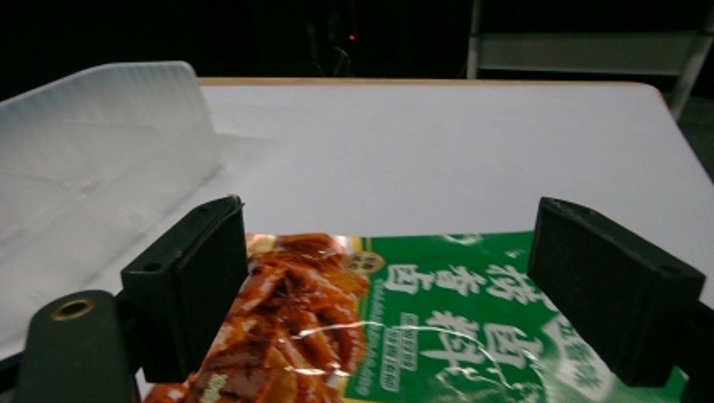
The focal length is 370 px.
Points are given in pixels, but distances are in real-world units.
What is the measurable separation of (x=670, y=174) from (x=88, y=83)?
49.2 centimetres

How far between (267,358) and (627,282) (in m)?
0.150

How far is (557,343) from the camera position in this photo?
0.164 meters

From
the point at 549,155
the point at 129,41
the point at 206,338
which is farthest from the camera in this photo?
the point at 129,41

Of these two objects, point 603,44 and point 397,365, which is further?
point 603,44

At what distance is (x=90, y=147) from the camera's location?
343 millimetres

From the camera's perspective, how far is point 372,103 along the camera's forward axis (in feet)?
1.377

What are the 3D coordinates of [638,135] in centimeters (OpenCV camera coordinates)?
(23.3, -5.4, 30.2)

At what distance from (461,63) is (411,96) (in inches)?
61.33

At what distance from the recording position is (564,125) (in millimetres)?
328

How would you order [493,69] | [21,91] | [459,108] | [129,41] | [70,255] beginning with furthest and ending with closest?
[493,69] > [129,41] > [21,91] > [459,108] > [70,255]

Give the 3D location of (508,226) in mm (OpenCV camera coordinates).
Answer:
(99, 16, 238)

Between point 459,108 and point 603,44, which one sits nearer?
point 459,108

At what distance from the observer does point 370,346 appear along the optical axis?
0.170 meters

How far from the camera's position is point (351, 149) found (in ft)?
1.128

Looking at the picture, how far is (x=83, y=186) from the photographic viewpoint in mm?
343

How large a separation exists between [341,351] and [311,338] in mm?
17

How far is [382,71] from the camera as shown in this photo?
6.474 ft

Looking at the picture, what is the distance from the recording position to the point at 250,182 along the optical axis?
0.319m

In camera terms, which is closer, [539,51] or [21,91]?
[21,91]

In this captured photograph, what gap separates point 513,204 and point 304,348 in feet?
0.558

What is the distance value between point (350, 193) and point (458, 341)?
0.150 m

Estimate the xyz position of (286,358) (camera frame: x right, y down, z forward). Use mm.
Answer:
(-33, 73, 170)
